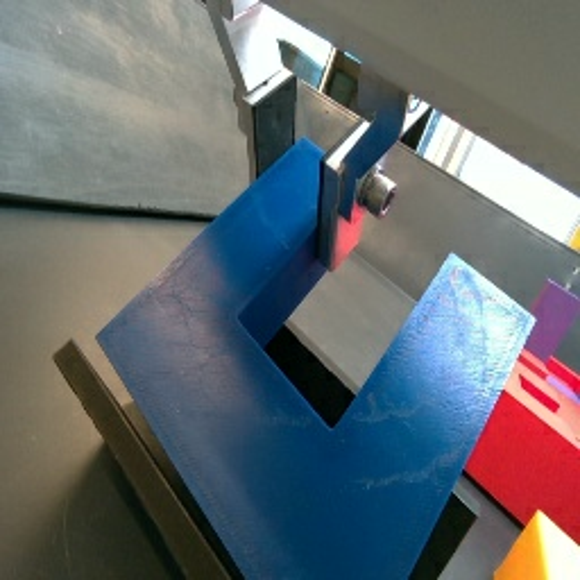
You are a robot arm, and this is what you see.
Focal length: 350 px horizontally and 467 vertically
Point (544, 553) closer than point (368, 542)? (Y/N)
N

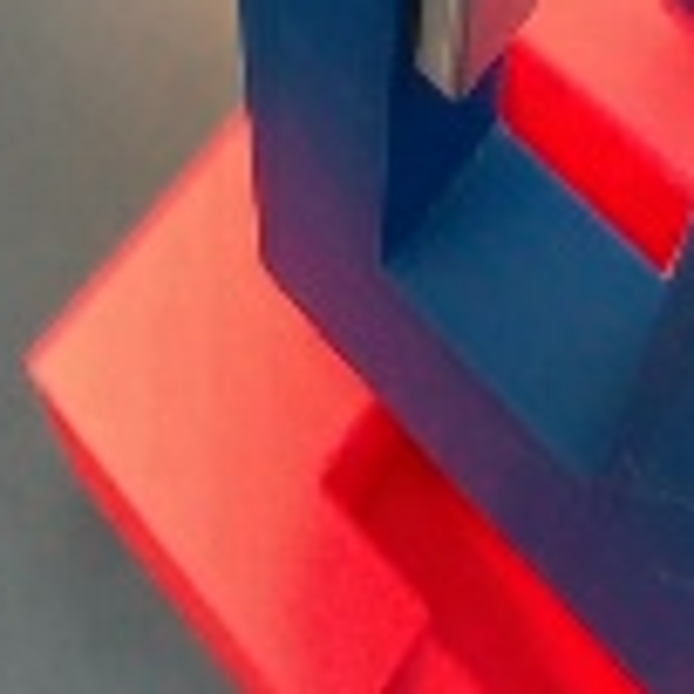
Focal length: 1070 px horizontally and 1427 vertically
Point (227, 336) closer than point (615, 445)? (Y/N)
N

